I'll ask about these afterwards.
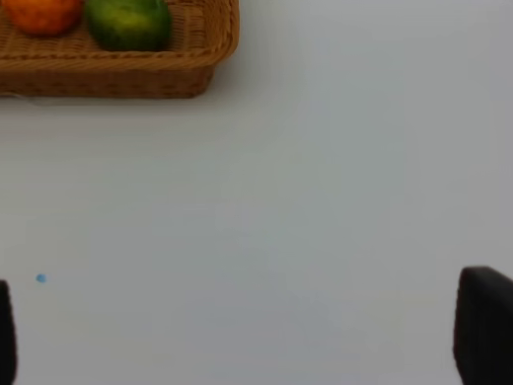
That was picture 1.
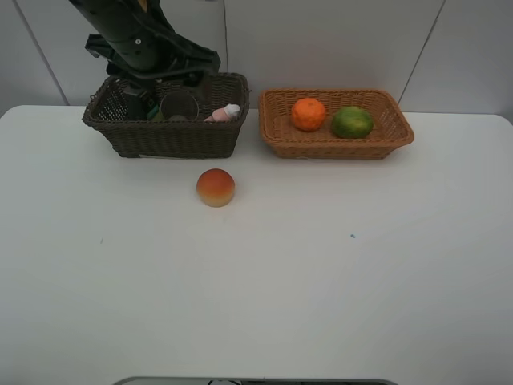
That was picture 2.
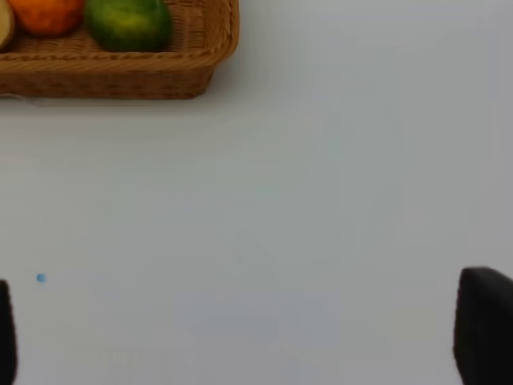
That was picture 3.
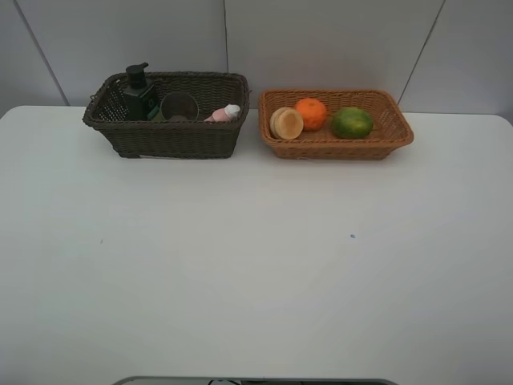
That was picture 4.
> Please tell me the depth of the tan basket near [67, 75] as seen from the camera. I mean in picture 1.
50.6 cm
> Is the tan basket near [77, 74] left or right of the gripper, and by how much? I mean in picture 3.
Left 11.8 cm
